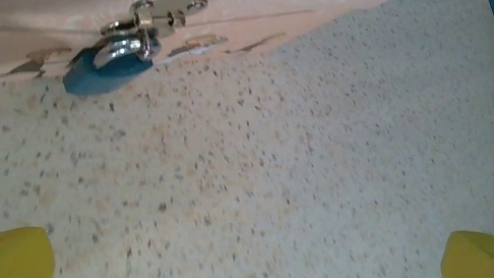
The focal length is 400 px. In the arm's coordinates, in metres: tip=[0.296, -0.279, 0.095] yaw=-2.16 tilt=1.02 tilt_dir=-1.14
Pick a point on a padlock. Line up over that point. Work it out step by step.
Padlock: pixel (109, 70)
Where the gripper would land: (108, 247)
Gap right in the image ≈ -0.023 m
Gap up in the image ≈ 0.054 m
Image right, in the arm's axes = (cos(yaw), sin(yaw)) = (cos(-2.16), sin(-2.16)) = (-0.556, -0.831)
Image up, in the arm's axes = (-sin(yaw), cos(yaw)) = (0.831, -0.556)
Move = gap right · image right + gap up · image up = -0.023 · (-0.556, -0.831) + 0.054 · (0.831, -0.556) = (0.058, -0.011) m
New position = tip + move = (0.296, -0.279) + (0.058, -0.011) = (0.354, -0.290) m
Length of the move = √(0.058² + (-0.011)²) = 0.059 m
Lined up before the move (within 0.02 m)? 0.059 ≥ 0.02, so no
